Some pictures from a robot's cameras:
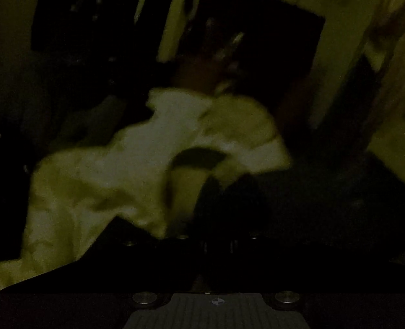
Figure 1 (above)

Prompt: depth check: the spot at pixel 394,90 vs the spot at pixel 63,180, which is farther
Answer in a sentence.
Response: Between the spot at pixel 63,180 and the spot at pixel 394,90, the one that lies farther from the camera is the spot at pixel 394,90.

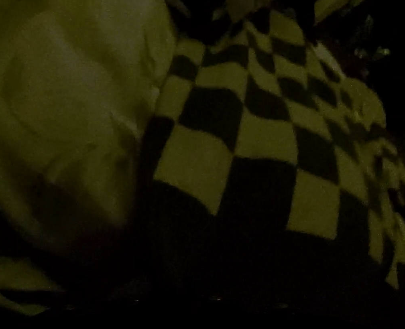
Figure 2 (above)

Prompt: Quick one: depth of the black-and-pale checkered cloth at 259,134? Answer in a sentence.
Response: Seen from the camera, the black-and-pale checkered cloth at 259,134 lies at a depth of 0.24 m.

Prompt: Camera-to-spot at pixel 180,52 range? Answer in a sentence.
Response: The camera's distance to the spot at pixel 180,52 comes out to 0.27 m.

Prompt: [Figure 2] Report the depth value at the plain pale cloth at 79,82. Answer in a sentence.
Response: Measured from the camera, the plain pale cloth at 79,82 is 0.16 m away.

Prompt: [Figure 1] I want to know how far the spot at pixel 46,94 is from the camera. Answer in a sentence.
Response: The spot at pixel 46,94 appears at a camera distance of 0.51 m.

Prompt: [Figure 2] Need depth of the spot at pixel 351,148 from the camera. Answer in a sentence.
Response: The scene depth at the spot at pixel 351,148 is 0.31 m.

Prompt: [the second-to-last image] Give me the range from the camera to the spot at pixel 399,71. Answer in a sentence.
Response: The camera is separated from the spot at pixel 399,71 by 1.23 m.

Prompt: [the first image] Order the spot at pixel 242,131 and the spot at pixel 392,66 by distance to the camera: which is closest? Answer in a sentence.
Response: Checking the spot at pixel 242,131 against the spot at pixel 392,66, the one with less depth is the spot at pixel 242,131.

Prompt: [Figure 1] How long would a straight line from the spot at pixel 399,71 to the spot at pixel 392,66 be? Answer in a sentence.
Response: From the spot at pixel 399,71 to the spot at pixel 392,66 it is 0.09 m.

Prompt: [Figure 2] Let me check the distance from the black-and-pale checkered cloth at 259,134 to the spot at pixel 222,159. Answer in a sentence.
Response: The vector from the black-and-pale checkered cloth at 259,134 to the spot at pixel 222,159 has a length of 0.05 m.

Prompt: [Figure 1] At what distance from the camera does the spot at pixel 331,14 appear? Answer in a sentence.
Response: The z-distance from the camera to the spot at pixel 331,14 is 1.82 m.

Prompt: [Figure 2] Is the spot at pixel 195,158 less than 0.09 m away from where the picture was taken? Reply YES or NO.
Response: NO

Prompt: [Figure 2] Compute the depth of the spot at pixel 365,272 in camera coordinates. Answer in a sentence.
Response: The spot at pixel 365,272 lies at roughly 0.23 m from the camera.

